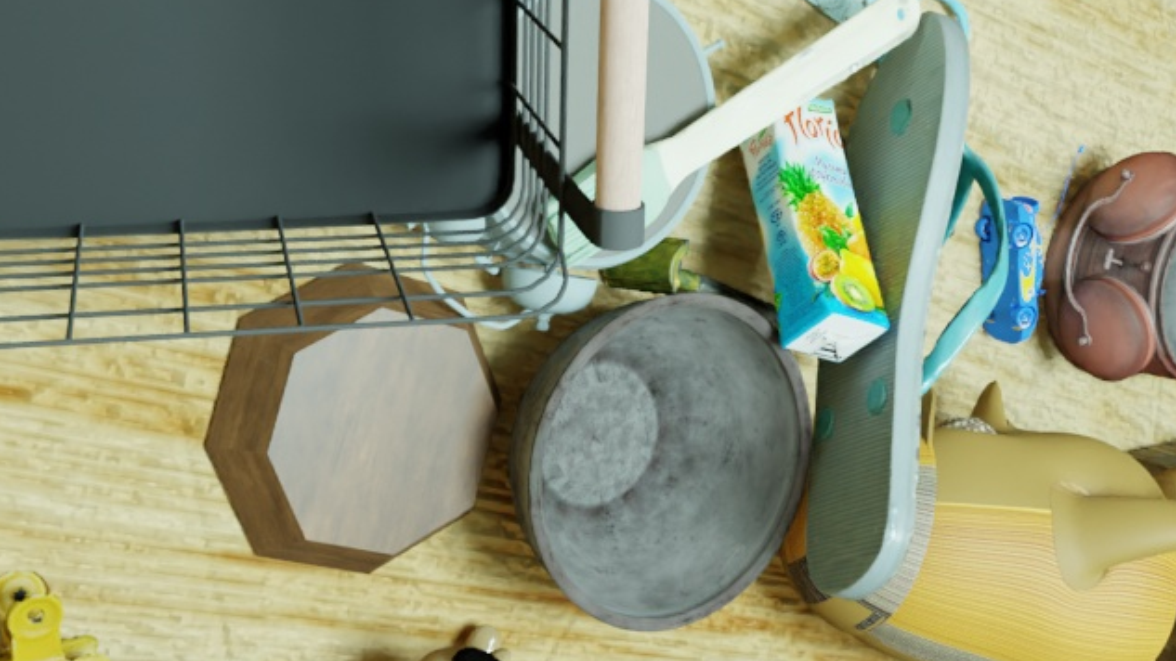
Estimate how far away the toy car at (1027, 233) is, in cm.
87.7
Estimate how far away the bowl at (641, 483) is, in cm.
73.7
